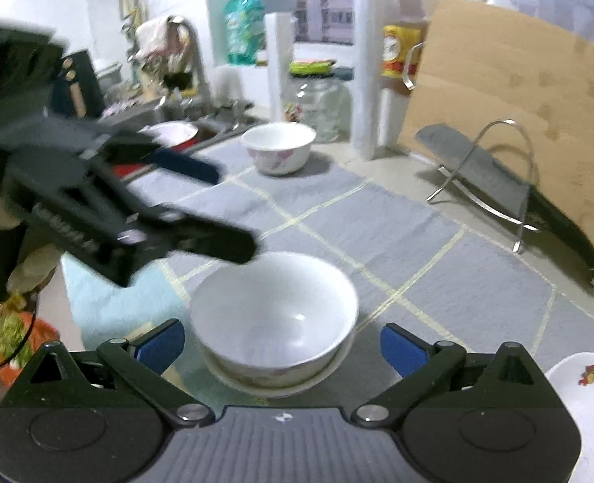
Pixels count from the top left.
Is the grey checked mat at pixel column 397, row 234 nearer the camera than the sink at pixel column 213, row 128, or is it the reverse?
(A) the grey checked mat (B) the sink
A
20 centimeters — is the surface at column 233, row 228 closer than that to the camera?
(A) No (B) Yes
B
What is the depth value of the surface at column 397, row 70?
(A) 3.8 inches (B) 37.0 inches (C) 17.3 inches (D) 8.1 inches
C
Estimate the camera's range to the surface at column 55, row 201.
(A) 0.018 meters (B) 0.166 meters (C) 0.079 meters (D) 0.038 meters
C
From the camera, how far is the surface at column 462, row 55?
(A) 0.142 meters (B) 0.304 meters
B
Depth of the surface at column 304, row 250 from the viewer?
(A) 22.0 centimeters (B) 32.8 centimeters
B
